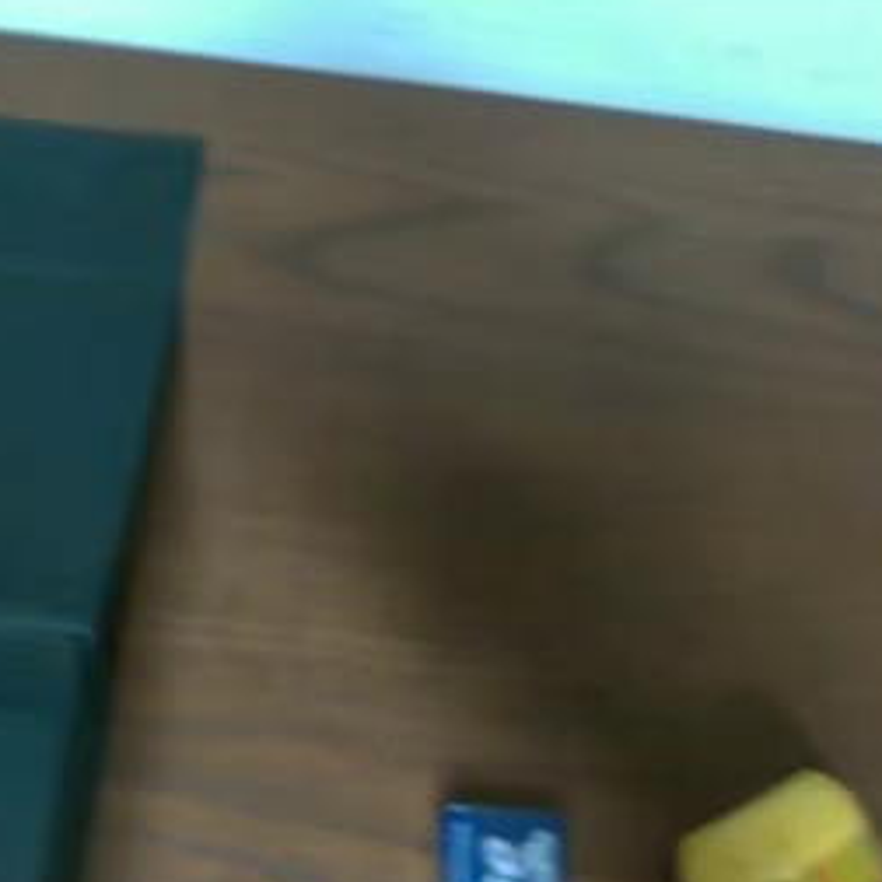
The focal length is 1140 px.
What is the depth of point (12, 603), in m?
0.311
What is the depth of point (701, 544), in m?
0.428
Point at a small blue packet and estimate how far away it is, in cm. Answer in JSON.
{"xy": [505, 866], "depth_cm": 34.0}
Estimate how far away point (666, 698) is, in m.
0.395
